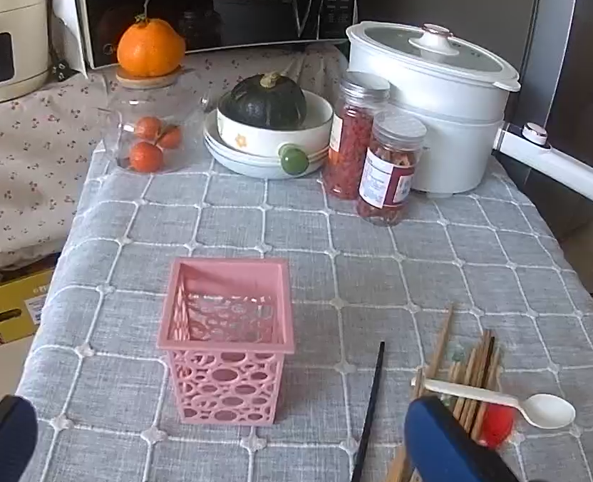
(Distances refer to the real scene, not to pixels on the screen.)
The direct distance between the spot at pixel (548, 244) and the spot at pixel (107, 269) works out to 0.534 metres.
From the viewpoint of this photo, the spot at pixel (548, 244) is 0.515 metres away.
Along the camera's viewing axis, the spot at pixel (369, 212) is 0.498 metres out.
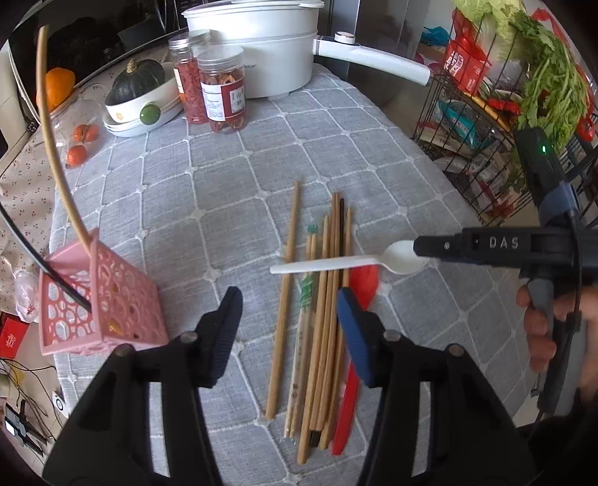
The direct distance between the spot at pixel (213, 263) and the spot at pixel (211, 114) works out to 0.200 metres.
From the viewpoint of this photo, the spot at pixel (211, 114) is 0.267 metres away.
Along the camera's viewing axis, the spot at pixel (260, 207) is 0.240 metres out.
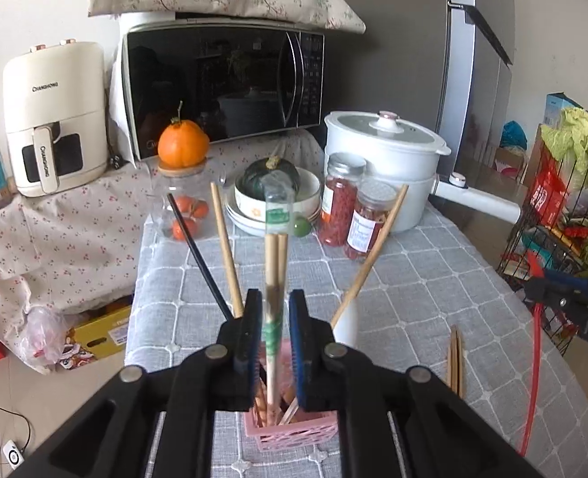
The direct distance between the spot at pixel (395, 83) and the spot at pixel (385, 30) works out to 0.158 metres.
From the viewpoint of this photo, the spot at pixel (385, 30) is 0.551 metres away.
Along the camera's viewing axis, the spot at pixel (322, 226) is 0.453 metres out.
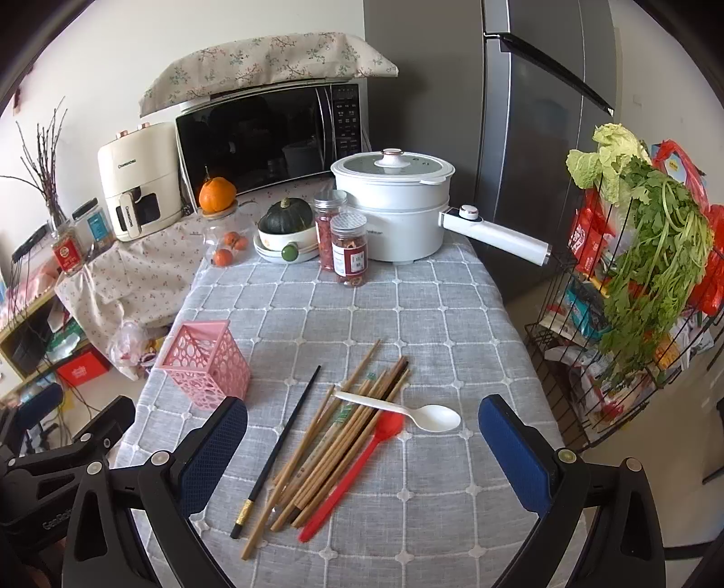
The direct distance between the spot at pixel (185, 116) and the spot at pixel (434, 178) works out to 0.537 metres.
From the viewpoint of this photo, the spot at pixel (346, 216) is 0.430 metres away.
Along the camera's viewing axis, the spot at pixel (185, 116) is 0.386 metres out.
